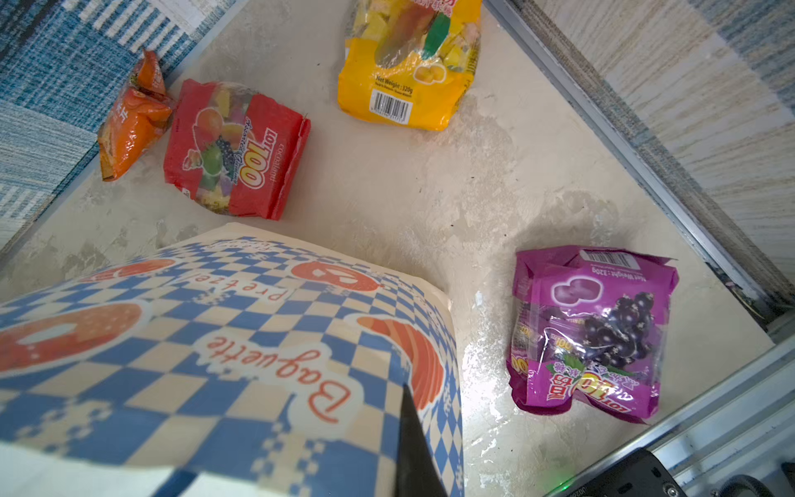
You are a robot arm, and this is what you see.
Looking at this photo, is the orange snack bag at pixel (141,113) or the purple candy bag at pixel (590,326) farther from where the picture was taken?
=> The orange snack bag
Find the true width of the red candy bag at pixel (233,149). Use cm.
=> Roughly 16.1 centimetres
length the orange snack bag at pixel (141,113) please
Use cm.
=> Roughly 15.8 centimetres
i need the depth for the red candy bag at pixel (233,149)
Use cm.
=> Roughly 33.3 centimetres
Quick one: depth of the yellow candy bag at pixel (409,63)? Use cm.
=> Roughly 30.3 centimetres
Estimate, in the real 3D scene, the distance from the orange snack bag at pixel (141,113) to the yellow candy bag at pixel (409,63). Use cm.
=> Roughly 34.7 centimetres
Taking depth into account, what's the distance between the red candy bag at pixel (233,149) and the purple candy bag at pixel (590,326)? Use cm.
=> Roughly 41.3 centimetres
